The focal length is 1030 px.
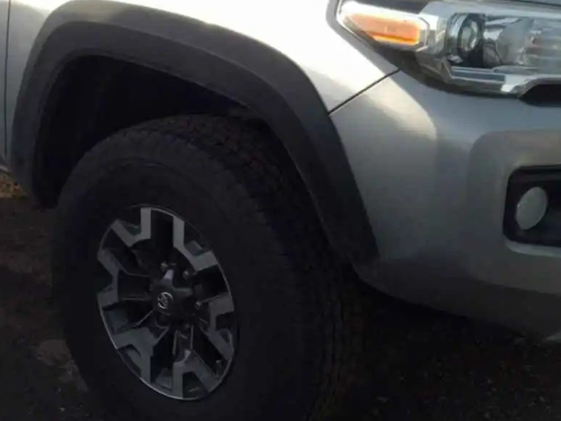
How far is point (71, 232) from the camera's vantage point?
267cm

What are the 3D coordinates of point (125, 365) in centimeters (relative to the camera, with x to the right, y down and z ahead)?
(-40, 39, 269)

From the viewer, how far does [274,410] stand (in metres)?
2.41

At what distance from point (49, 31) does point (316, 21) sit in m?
0.82

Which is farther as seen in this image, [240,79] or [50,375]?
[50,375]

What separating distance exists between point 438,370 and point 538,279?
1.10 meters

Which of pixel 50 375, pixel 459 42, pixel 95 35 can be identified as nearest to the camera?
pixel 459 42

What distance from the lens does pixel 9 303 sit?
11.5 feet

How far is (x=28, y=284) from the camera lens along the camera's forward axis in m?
3.65

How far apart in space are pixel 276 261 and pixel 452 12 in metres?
0.65

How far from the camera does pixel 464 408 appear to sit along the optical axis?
3.06m

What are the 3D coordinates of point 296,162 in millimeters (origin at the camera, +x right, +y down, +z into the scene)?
(33, -104, 2246)

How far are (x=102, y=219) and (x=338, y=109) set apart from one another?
75 cm

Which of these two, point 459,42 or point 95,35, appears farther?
point 95,35

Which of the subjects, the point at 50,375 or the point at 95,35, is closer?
the point at 95,35

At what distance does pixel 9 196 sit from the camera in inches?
173

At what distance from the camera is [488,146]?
2.10m

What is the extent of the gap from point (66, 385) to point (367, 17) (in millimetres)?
1505

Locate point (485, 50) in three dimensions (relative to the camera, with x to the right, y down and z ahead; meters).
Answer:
(0.42, -0.33, 2.15)

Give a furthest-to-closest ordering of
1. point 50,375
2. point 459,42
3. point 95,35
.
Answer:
point 50,375
point 95,35
point 459,42

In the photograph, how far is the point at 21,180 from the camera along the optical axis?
291 cm

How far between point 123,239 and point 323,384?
2.04 ft

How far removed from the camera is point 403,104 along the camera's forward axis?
2128mm
